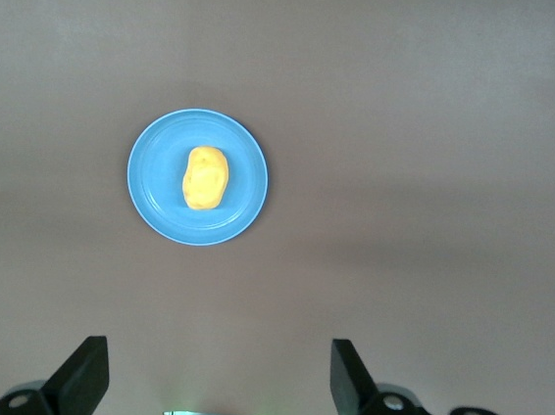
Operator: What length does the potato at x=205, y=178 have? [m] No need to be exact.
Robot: 0.09
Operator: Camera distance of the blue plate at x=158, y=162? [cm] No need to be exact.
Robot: 55
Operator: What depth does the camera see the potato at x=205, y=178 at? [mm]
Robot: 511
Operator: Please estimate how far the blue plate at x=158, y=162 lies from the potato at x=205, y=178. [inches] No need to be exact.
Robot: 3
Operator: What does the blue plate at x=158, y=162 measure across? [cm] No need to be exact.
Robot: 20
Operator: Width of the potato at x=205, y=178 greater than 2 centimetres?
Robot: yes
